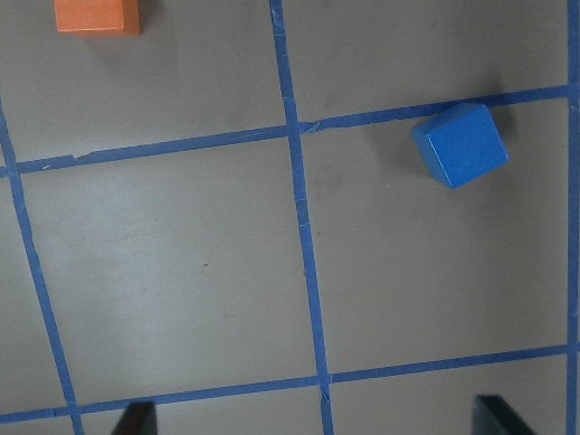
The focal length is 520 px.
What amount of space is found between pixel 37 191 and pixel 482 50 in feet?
1.29

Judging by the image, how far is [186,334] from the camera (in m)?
0.48

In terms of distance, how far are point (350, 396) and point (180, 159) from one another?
27.6 cm

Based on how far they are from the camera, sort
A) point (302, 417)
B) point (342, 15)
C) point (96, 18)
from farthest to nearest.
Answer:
point (302, 417)
point (342, 15)
point (96, 18)

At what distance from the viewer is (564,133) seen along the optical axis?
0.45m

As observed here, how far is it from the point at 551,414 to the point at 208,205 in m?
0.39

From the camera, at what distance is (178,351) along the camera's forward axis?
1.597 feet

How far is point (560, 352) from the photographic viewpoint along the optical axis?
0.50 meters

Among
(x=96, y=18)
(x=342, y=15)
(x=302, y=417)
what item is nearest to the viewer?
(x=96, y=18)

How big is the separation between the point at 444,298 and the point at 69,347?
352 mm

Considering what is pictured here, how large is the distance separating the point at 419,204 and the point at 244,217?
15.4 cm

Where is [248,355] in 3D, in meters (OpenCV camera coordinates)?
(-0.039, 0.130, 0.489)

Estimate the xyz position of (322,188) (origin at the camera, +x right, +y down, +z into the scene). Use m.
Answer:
(0.028, -0.025, 0.454)

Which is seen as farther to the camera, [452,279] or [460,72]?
[452,279]

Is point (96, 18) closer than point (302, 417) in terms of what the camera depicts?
Yes

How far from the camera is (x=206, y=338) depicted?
484 mm

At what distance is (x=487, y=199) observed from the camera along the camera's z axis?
461mm

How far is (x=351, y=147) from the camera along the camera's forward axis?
0.45 meters

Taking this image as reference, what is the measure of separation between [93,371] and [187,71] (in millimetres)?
294

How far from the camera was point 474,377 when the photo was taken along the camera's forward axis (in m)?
0.50

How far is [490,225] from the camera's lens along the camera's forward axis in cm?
46.7

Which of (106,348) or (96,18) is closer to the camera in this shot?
(96,18)

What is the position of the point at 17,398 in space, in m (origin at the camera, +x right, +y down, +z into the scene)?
(-0.265, 0.176, 0.493)
